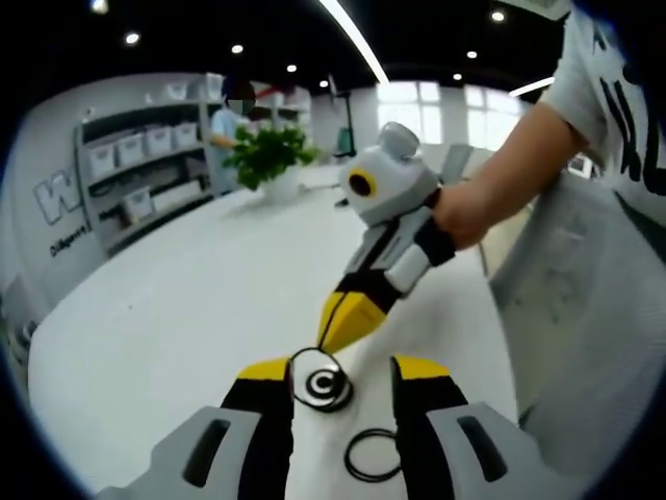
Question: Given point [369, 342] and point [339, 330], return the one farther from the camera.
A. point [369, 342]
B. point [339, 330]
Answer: A

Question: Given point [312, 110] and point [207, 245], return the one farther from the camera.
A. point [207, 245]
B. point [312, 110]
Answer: B

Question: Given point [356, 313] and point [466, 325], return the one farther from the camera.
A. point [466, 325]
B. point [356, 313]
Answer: A

